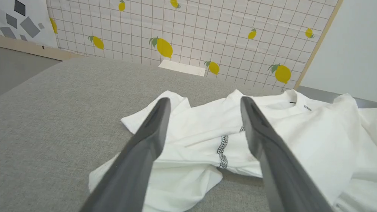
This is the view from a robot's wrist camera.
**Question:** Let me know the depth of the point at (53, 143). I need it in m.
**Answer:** 0.218 m

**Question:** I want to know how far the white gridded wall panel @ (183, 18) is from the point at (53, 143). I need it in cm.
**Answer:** 72.6 cm

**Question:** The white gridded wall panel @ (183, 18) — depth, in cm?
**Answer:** 78.7 cm

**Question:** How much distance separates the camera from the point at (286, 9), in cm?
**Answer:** 69.7 cm

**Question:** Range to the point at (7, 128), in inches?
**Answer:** 8.9 in

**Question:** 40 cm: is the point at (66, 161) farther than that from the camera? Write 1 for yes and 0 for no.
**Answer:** 0

